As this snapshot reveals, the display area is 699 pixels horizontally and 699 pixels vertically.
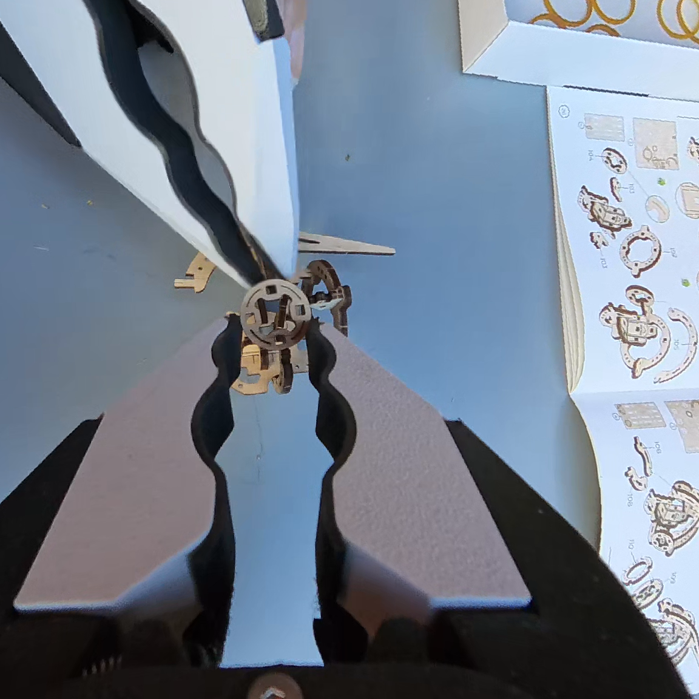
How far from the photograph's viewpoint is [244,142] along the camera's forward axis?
12.4 centimetres

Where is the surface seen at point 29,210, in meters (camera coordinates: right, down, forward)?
(-0.123, -0.053, 0.174)

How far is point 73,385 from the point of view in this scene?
0.568 ft

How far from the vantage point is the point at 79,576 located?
0.200 ft

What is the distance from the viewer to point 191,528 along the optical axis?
70mm

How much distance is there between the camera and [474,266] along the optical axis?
0.794 ft

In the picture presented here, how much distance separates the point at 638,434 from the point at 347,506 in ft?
0.721

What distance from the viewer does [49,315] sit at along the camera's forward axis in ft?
0.566

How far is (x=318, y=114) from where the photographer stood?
22.1 centimetres

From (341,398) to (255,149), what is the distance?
7.0cm

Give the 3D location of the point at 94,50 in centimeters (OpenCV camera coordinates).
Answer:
(-6.4, -7.4, 11.6)

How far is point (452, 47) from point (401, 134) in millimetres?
54

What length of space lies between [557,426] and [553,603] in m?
0.196

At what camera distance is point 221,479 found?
7.9 centimetres

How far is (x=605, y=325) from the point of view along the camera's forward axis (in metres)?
0.250

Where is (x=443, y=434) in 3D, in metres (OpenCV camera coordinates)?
(0.017, 0.016, 0.094)
